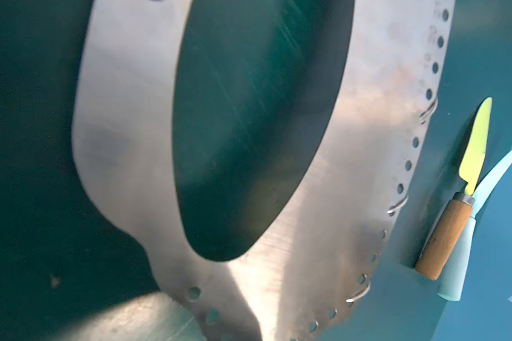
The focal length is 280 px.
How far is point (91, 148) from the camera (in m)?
0.07
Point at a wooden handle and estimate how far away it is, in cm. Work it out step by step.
Location: (452, 222)
Endpoints: (424, 275), (463, 201)
Apparent span = √((463 − 424)² + (275 − 201)²) = 84 px
Physical span ≈ 7.9 cm
Depth = focal length × physical span ÷ apparent span = 280 × 7.9 ÷ 84 = 26.3 cm
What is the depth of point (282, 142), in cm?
11.4
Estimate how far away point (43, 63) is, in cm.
6.1
